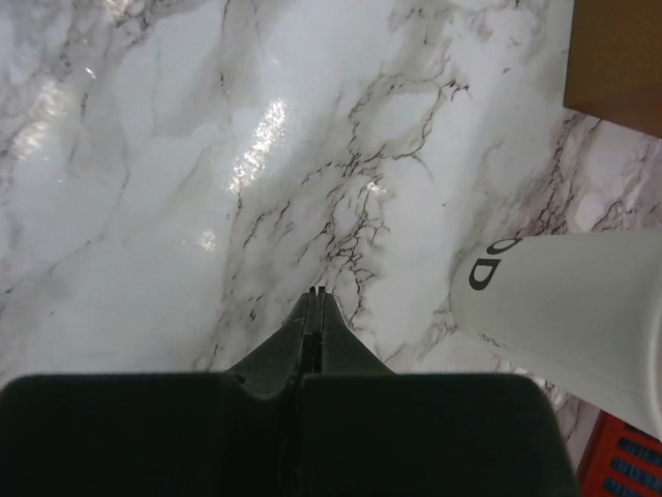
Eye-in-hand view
### distance camera pixel column 403, row 360
approximately 22.1 centimeters

### What's nearer the camera in this picture, pixel column 492, row 183 or pixel column 278, row 167?
pixel column 278, row 167

### What's the z-distance of pixel column 573, row 331 from the camera?
approximately 15.5 centimeters

### Say the depth of pixel column 617, row 410.
approximately 14.8 centimeters

### Give me the direct distance from pixel column 156, row 303 to pixel column 617, row 410.
approximately 18.3 centimeters

### Give me the range from the camera to pixel column 156, row 303.
approximately 16.7 centimeters

